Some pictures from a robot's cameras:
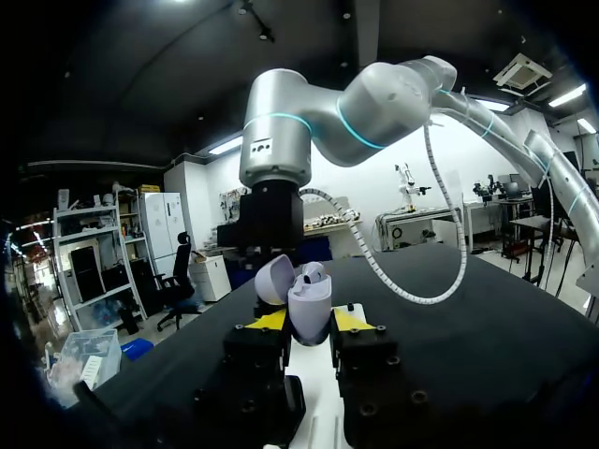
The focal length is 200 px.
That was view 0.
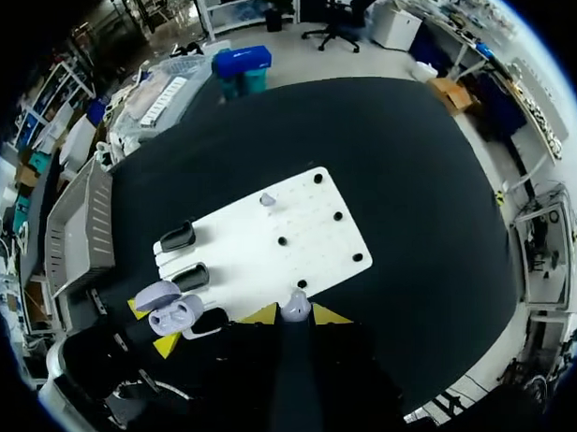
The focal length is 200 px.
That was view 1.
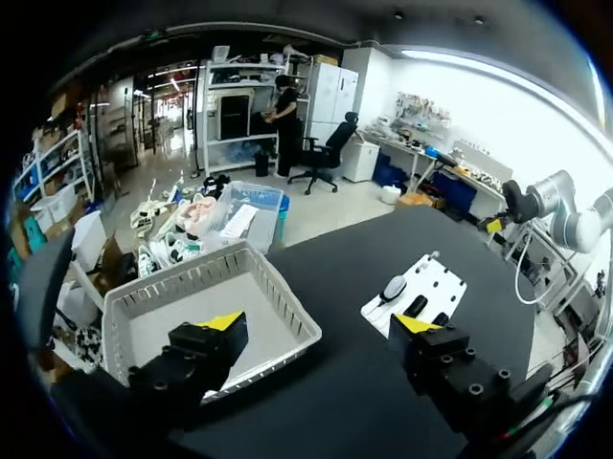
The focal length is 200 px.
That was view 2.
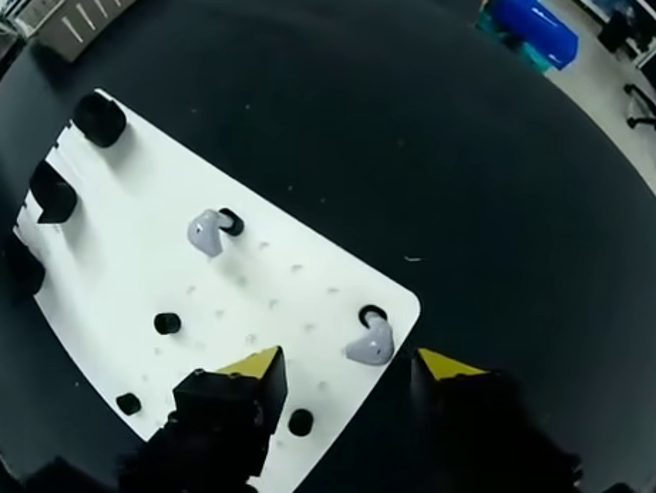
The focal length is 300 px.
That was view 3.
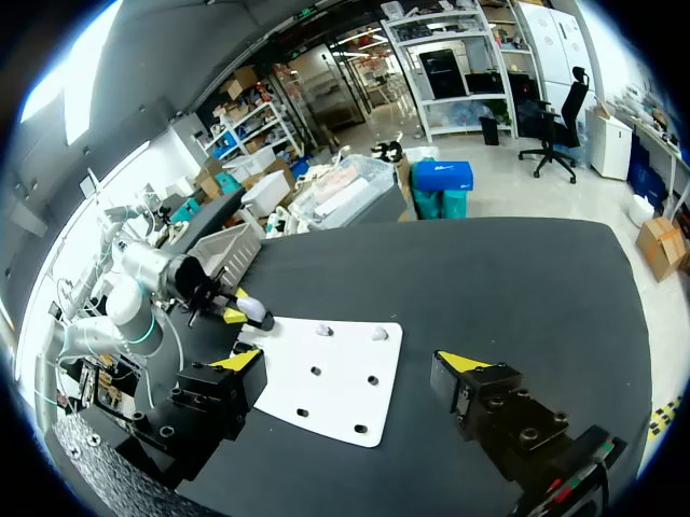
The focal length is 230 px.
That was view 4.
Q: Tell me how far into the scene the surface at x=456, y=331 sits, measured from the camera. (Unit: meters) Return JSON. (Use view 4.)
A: {"value_m": 0.25}
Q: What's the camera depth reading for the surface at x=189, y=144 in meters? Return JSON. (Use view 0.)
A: {"value_m": 3.11}
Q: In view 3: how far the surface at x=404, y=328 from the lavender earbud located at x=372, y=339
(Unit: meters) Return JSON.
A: {"value_m": 0.04}
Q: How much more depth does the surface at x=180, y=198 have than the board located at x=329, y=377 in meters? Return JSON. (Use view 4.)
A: {"value_m": 3.20}
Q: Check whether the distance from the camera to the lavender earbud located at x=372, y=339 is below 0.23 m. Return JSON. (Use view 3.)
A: {"value": true}
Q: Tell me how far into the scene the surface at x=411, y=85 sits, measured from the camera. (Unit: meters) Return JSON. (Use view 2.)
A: {"value_m": 2.56}
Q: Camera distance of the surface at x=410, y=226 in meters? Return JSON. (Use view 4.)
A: {"value_m": 0.41}
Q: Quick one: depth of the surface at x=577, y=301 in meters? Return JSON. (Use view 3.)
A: {"value_m": 0.14}
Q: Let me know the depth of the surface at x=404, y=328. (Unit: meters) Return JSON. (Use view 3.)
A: {"value_m": 0.13}
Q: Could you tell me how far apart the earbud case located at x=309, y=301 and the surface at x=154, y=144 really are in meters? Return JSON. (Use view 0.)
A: {"value_m": 4.28}
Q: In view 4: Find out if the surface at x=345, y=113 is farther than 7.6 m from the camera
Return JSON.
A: {"value": false}
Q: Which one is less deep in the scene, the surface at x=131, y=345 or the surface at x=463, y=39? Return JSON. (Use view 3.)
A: {"value": "surface at x=131, y=345"}
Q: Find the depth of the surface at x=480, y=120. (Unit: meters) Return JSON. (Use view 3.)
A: {"value_m": 0.16}
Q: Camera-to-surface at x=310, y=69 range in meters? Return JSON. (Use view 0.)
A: {"value_m": 2.23}
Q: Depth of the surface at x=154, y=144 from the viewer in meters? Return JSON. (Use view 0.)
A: {"value_m": 2.56}
